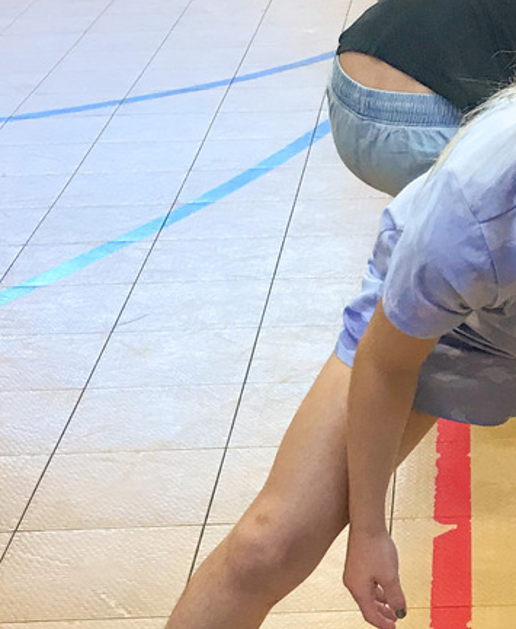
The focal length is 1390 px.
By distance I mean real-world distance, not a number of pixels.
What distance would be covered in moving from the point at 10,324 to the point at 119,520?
1065mm

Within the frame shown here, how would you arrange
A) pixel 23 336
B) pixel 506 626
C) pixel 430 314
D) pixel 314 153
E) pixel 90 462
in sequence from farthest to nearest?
pixel 314 153
pixel 23 336
pixel 90 462
pixel 506 626
pixel 430 314

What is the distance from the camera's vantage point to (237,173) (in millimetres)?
4679

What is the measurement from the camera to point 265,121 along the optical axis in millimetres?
5142

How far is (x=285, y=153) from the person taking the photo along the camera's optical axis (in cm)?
481

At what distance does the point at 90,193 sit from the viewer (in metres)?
4.63

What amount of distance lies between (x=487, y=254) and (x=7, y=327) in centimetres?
236

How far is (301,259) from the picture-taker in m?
4.01

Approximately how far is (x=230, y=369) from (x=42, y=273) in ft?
2.89

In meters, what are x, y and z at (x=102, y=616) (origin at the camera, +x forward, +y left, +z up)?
(2.58, 0.29, -0.56)

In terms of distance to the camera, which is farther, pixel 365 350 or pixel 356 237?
pixel 356 237

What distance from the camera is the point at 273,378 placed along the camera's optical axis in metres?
3.37

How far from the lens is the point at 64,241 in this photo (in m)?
4.29

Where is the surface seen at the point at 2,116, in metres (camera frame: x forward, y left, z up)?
(5.45, 0.95, 0.74)

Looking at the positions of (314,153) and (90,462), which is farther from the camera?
(314,153)

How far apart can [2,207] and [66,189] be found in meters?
0.22

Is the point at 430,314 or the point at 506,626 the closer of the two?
the point at 430,314

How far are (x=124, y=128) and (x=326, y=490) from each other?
11.4 ft

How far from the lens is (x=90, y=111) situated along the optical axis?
5446mm

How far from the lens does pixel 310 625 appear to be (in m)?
2.50

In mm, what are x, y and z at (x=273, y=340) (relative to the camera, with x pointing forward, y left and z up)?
(3559, -41, -67)

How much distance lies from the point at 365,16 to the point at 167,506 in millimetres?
1096

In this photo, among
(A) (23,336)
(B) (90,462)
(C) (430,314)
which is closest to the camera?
(C) (430,314)
